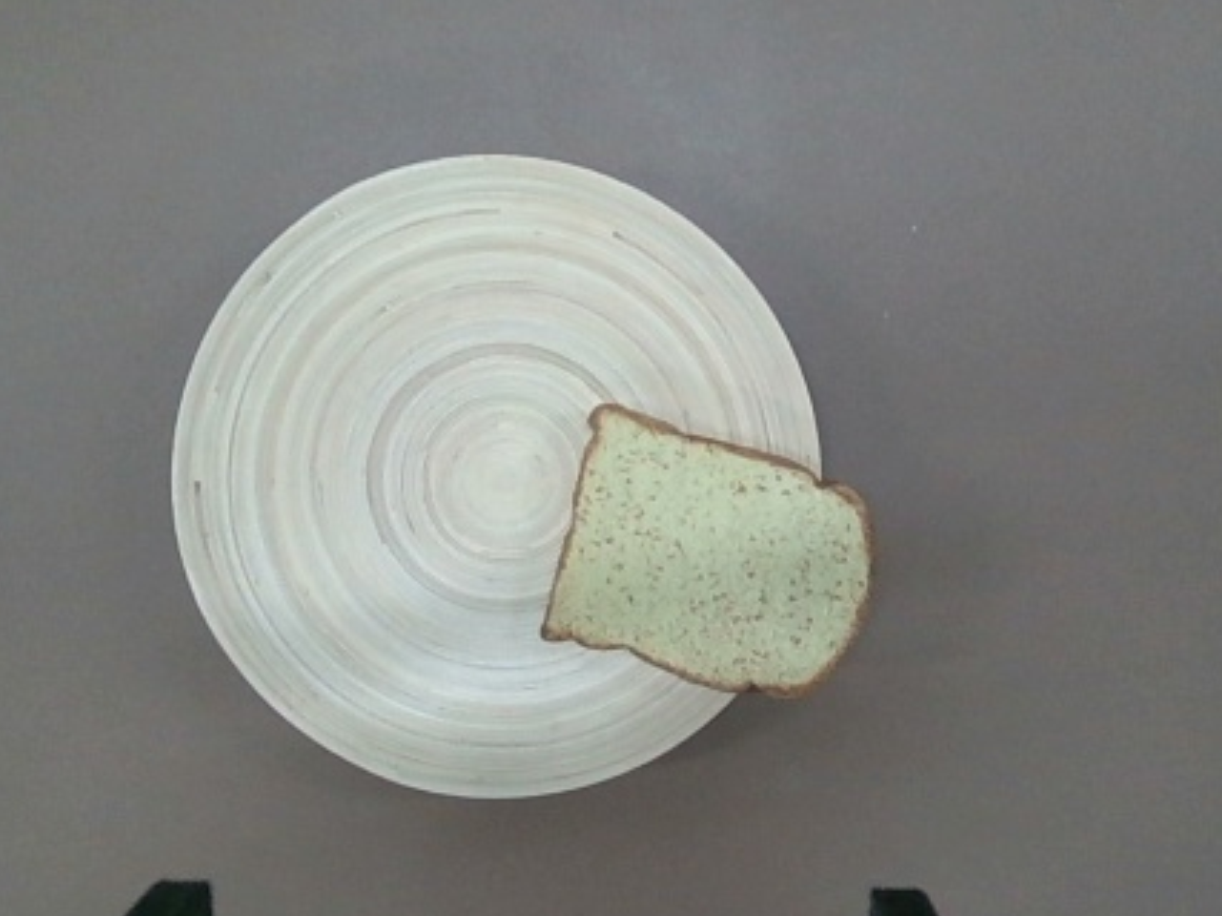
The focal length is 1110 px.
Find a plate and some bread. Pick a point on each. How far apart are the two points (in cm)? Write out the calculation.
Plate: pixel (399, 376), depth ≈ 52.7 cm
Bread: pixel (716, 562), depth ≈ 50.2 cm
Offset in the image plane ≈ 17.2 cm
Depth offset = 52.7 - 50.2 = 2.5 cm
Total distance = √(offset in the image plane² + depth offset²) = √(17.2² + 2.5²) = 17.4 cm
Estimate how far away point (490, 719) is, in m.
0.539
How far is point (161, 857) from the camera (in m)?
0.567
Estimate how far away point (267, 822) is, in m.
0.566
